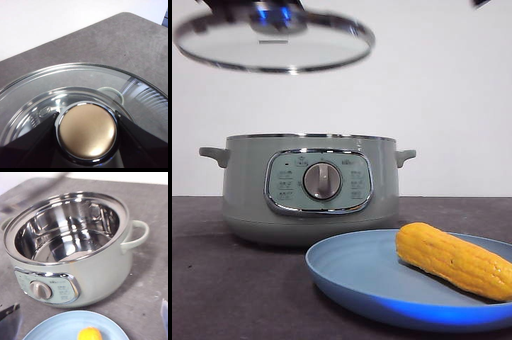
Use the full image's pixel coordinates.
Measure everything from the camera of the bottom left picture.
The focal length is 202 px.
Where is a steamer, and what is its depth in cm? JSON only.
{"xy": [98, 275], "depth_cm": 33.8}
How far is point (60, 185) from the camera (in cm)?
86.1
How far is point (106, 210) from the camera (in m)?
0.433
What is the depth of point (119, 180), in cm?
78.5
